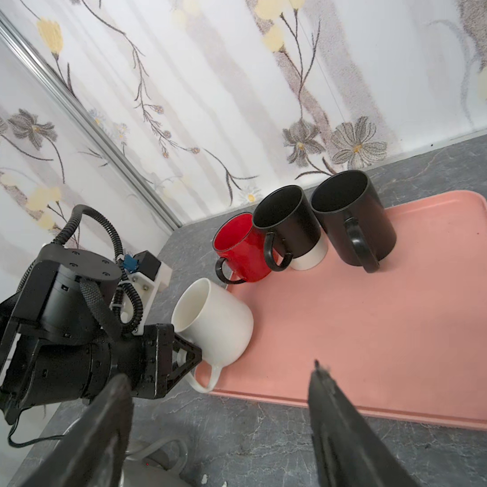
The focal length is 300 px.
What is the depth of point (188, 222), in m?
0.979
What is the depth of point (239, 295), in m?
0.529
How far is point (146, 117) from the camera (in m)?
0.776
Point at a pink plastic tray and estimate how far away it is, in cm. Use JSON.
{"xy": [427, 333], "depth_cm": 30.7}
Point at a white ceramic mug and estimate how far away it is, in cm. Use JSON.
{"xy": [213, 328], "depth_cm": 39.1}
